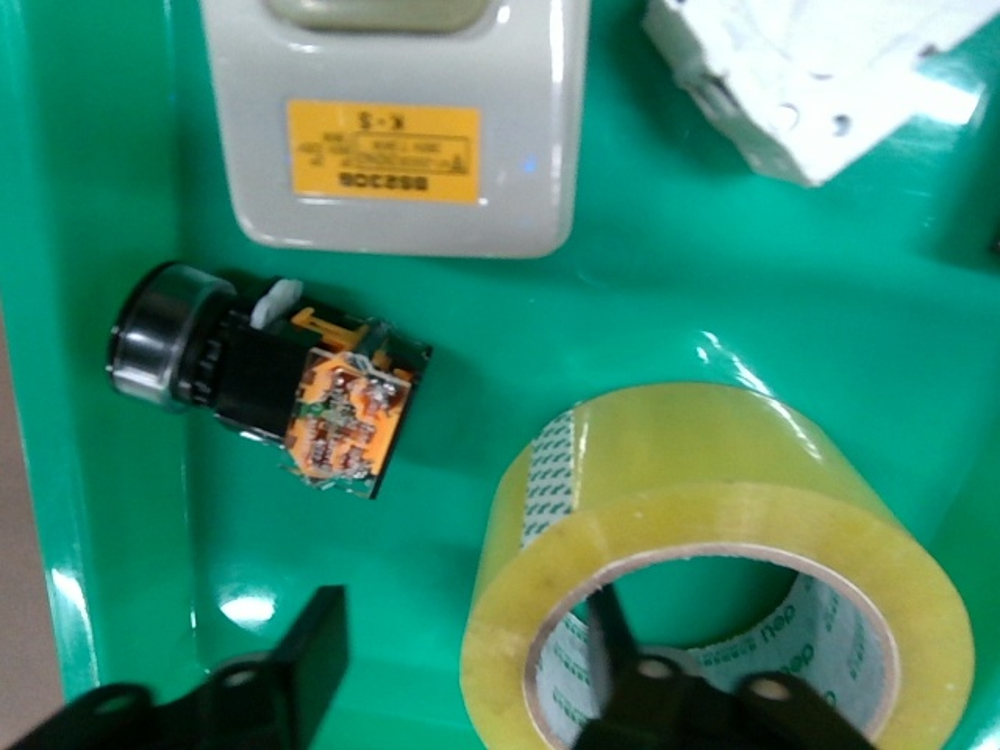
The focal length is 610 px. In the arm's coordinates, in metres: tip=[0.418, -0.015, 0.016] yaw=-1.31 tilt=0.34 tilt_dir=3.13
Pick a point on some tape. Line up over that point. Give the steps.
Tape: pixel (650, 475)
Where the gripper would land: (466, 610)
Gap right in the image ≈ 0.043 m
Gap up in the image ≈ 0.055 m
Image right, in the arm's axes = (cos(yaw), sin(yaw)) = (cos(-1.31), sin(-1.31)) = (0.258, -0.966)
Image up, in the arm's axes = (-sin(yaw), cos(yaw)) = (0.966, 0.258)
Move = gap right × image right + gap up × image up = 0.043 × (0.258, -0.966) + 0.055 × (0.966, 0.258) = (0.064, -0.027) m
Target = tip + move = (0.418, -0.015) + (0.064, -0.027) = (0.482, -0.042) m
Distance to move = √(0.064² + (-0.027)²) = 0.069 m
Lined up before the move (within 0.02 m)? 0.069 ≥ 0.02, so no
